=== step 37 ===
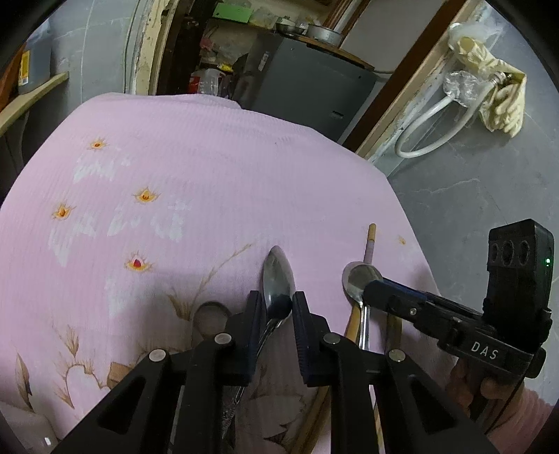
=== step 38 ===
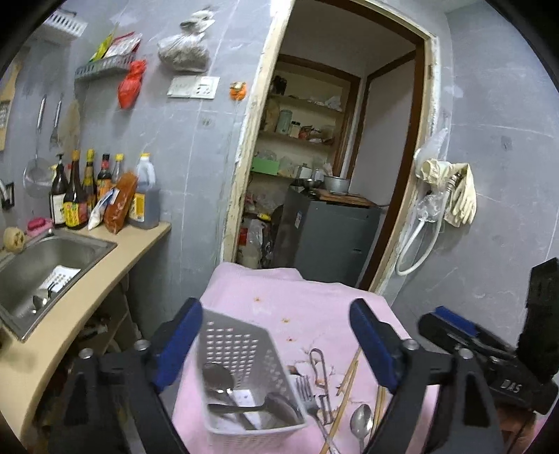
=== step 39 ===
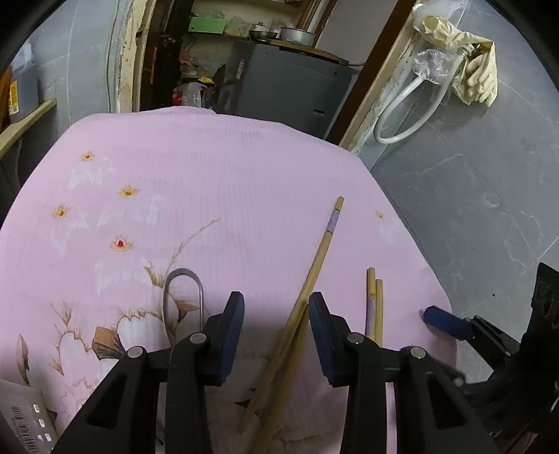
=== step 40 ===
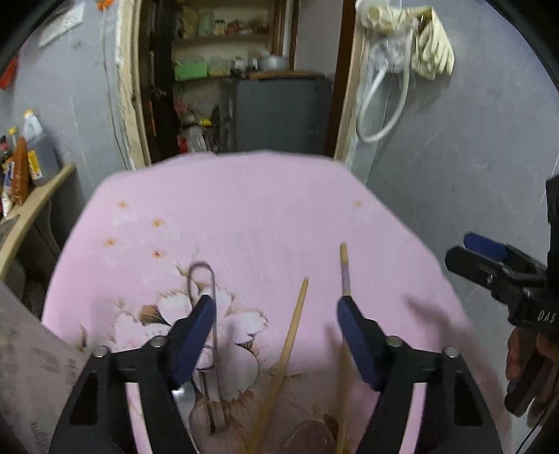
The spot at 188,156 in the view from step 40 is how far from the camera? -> I'd estimate 394 millimetres.
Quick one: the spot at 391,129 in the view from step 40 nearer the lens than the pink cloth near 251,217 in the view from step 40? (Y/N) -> N
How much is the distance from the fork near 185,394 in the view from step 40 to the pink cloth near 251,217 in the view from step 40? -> Approximately 197 millimetres.
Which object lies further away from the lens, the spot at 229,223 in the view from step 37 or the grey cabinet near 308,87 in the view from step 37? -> That would be the grey cabinet near 308,87 in the view from step 37.
